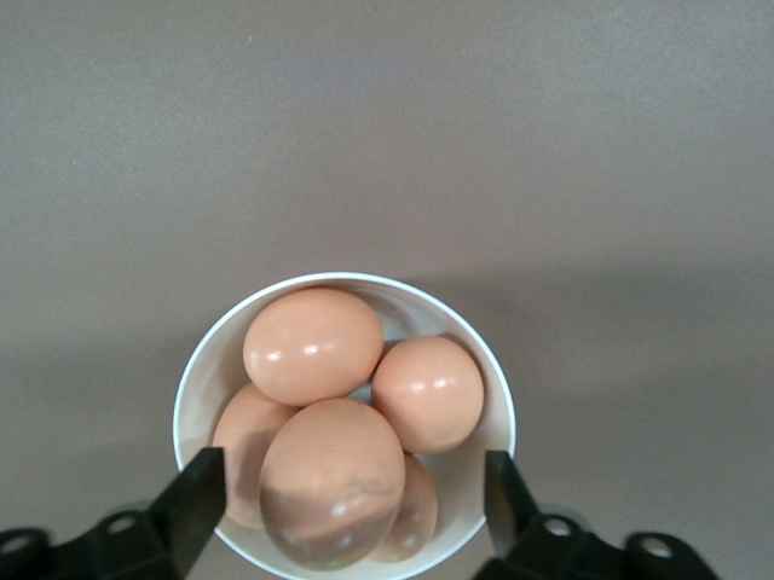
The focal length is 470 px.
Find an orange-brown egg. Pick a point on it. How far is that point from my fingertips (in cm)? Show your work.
Where the fingertips would meet: at (359, 462), depth: about 16.4 cm
Orange-brown egg: at (428, 383), depth: about 16.1 cm
Ahead = object depth - fingertip depth = 16.1 - 16.4 = -0.3 cm
Right of the fingertips: about 2.4 cm
Down from the fingertips: about -2.8 cm
Total distance = sqrt(ahead^2 + right^2 + down^2) = sqrt((-0.3)^2 + 2.4^2 + (-2.8)^2) = 3.7 cm
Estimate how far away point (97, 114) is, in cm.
18.7
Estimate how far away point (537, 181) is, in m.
0.193
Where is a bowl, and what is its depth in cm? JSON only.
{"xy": [409, 313], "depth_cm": 19.0}
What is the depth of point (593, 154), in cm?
19.2
